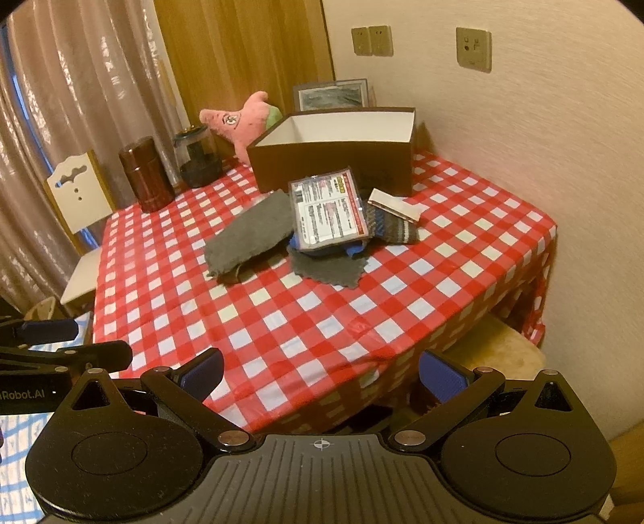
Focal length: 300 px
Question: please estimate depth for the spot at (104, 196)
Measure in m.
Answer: 1.196 meters

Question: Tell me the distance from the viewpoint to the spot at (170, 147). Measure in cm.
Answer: 142.5 centimeters

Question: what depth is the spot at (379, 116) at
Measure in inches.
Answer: 26.2 inches

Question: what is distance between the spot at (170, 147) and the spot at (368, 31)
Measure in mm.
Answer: 1276 millimeters

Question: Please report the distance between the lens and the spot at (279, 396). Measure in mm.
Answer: 321 millimeters

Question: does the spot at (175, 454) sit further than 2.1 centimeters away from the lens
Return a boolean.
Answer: true

